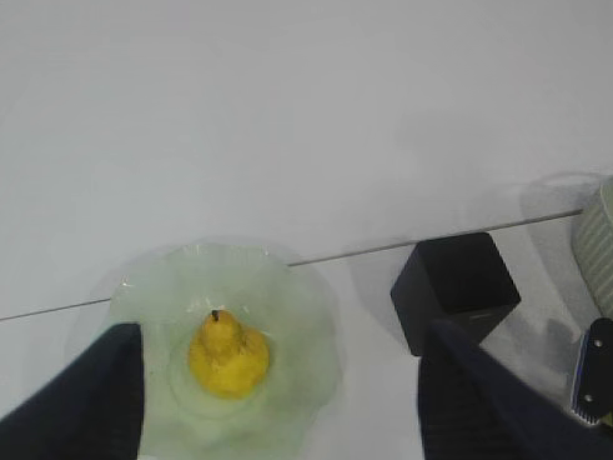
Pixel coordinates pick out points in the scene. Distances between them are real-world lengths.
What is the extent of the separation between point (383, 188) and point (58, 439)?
66.8 cm

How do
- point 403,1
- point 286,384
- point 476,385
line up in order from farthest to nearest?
1. point 403,1
2. point 286,384
3. point 476,385

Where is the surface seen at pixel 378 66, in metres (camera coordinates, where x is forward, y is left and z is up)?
(0.836, -0.098, 0.222)

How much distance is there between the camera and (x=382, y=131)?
776 millimetres

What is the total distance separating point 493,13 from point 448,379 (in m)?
0.92

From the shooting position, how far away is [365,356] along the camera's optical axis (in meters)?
0.62

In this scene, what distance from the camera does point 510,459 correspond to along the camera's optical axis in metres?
0.08

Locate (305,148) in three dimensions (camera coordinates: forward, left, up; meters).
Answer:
(0.747, 0.002, 0.100)

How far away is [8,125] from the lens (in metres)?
0.71

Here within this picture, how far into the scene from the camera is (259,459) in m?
0.51

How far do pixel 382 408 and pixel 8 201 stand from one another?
0.45 meters

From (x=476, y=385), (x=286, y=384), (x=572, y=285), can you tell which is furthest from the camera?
(x=572, y=285)

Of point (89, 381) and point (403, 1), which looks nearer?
point (89, 381)

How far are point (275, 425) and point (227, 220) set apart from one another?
0.23 m

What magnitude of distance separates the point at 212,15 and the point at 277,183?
30.1 centimetres

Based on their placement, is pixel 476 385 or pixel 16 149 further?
pixel 16 149

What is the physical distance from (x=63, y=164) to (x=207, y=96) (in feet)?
0.65

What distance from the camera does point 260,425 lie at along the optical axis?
56.1 cm

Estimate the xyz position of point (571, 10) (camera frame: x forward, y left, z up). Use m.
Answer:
(0.945, -0.398, 0.331)

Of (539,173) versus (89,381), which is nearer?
(89,381)

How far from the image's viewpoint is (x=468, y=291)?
552mm

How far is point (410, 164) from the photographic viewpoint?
754mm

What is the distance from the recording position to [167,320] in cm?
59.8
